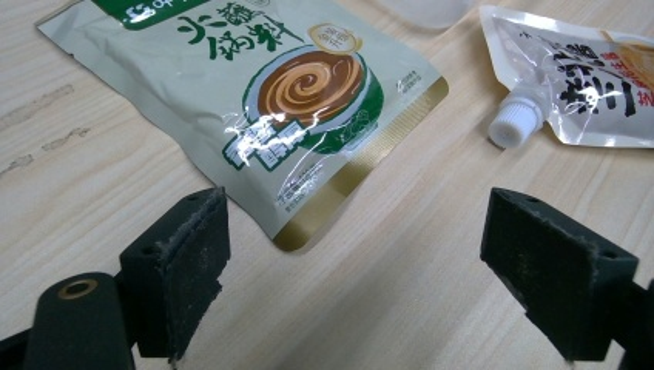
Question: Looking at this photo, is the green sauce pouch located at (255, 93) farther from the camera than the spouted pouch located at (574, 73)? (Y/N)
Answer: N.

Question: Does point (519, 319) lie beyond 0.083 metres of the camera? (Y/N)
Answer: Y.

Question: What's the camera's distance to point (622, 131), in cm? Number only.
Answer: 16.9

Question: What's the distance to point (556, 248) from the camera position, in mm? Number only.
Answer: 71

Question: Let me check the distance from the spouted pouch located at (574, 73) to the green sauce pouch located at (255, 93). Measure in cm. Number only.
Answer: 16.3

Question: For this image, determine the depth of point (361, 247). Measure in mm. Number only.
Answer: 136

